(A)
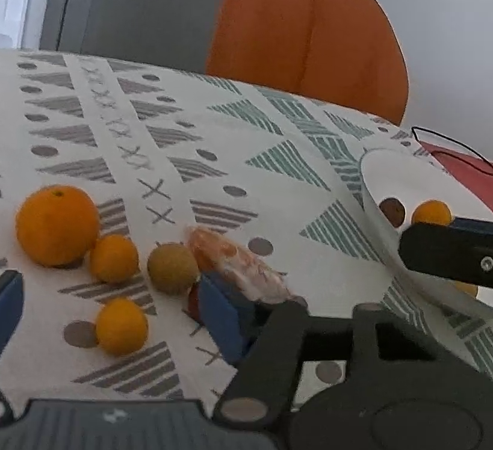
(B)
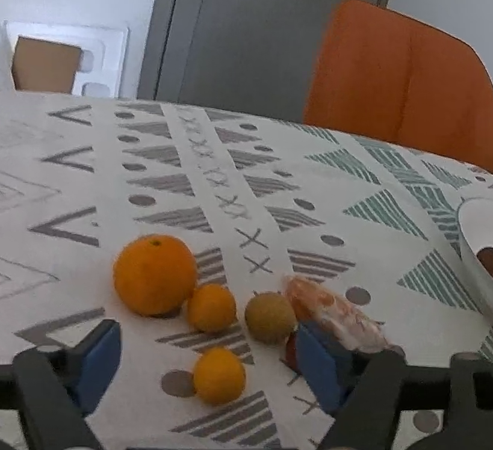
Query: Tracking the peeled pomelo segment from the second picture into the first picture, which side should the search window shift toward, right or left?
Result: Left.
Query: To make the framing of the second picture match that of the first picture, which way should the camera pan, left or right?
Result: Right.
